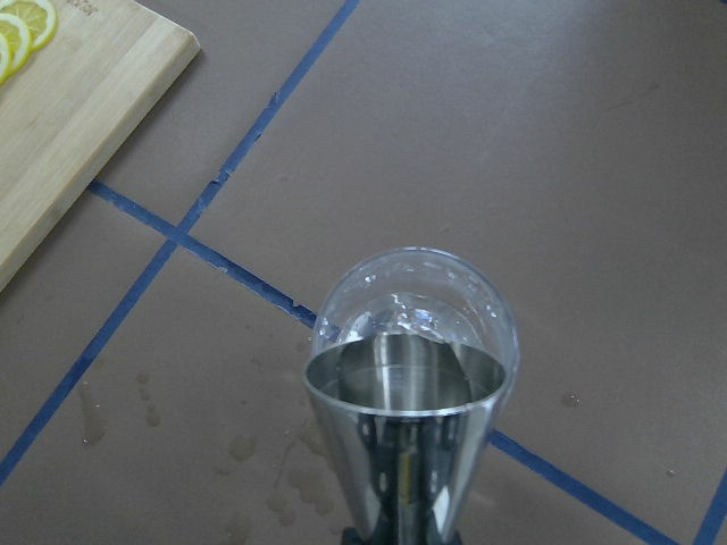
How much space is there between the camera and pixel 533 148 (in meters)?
0.390

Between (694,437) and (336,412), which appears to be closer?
(336,412)

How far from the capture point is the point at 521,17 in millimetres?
420

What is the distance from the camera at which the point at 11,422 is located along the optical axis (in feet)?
1.177

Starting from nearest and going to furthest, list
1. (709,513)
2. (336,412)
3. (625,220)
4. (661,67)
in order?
(336,412)
(709,513)
(625,220)
(661,67)

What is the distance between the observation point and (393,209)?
384 mm

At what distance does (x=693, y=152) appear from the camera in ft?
1.250

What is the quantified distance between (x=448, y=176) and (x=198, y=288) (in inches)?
7.79

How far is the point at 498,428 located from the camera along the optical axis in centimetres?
34.0

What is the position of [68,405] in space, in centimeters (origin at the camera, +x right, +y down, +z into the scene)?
(-20.1, 8.9, 36.0)

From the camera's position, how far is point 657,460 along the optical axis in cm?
32.9

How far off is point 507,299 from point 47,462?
32.8cm

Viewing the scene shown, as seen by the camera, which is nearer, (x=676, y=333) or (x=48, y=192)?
(x=676, y=333)

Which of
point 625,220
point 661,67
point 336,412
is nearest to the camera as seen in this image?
point 336,412

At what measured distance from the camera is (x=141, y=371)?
0.363 metres

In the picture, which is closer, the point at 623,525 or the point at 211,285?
the point at 623,525

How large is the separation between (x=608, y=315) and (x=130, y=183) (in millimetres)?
357

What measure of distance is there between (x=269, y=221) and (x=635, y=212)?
0.261 m

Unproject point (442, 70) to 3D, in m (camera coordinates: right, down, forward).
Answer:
(0.061, -0.159, 0.411)

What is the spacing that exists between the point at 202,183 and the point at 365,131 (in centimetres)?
12.9

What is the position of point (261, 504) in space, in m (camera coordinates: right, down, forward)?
(-0.065, 0.146, 0.336)

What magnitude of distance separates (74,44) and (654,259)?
0.466m

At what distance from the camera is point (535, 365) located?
1.144 feet
